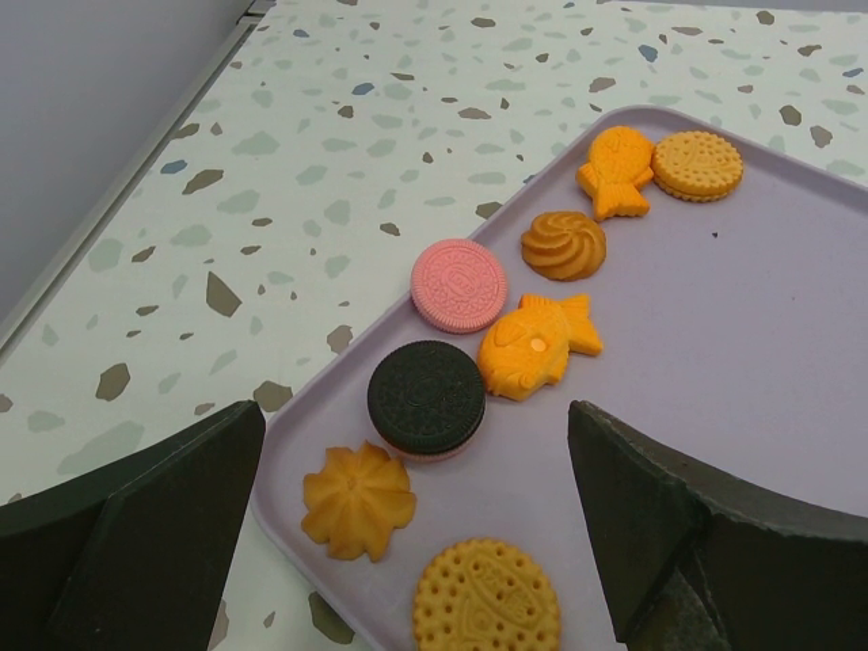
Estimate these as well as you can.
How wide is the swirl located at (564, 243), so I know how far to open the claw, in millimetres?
approximately 39 mm
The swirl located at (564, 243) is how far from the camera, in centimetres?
approximately 24.7 cm
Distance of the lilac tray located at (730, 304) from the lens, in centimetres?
approximately 24.1 cm
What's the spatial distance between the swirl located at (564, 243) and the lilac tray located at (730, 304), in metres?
approximately 0.080 m
